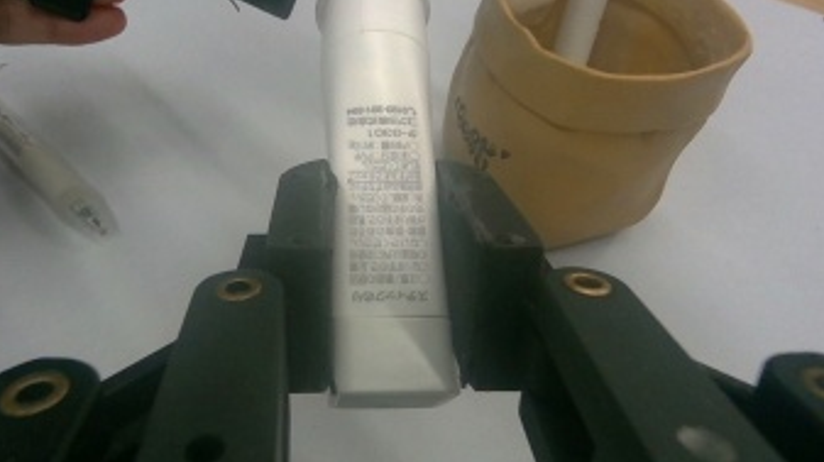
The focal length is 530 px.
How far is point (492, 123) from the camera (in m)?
0.166
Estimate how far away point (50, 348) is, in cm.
16.6
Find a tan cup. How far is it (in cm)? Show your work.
Pixel: (575, 130)
Edge pixels: (475, 20), (680, 150)
Span in pixels = sqrt((680 - 475)**2 + (150 - 20)**2) = 243 px
True span ~ 7.1 cm
Distance from the camera = focal length * true span / span in pixels = 530 * 7.1 / 243 = 15.5 cm
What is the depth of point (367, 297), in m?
0.082
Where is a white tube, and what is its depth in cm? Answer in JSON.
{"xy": [392, 341], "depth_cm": 7.9}
